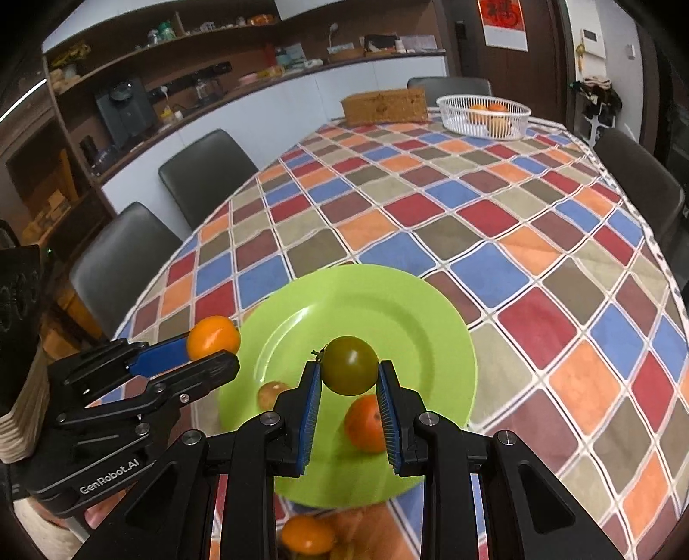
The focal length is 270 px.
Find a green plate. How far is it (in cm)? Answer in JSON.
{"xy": [412, 327], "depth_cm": 22.3}
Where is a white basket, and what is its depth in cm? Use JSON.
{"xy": [496, 125], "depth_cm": 45.9}
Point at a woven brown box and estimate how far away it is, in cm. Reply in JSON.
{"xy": [391, 106], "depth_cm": 62.5}
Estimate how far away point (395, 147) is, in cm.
52.2
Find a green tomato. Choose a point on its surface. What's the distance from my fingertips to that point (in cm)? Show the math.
Where the fingertips would meet: pixel (350, 370), depth ≈ 12.9 cm
Green tomato: pixel (348, 360), depth ≈ 11.2 cm
Ahead = object depth - fingertip depth = 11.2 - 12.9 = -1.7 cm
Right of the fingertips ≈ -0.1 cm
Down from the fingertips ≈ -0.9 cm
Total distance = √(ahead² + right² + down²) = √((-1.7)² + (-0.1)² + (-0.9)²) = 1.9 cm
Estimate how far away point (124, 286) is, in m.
0.60
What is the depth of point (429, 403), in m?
0.18
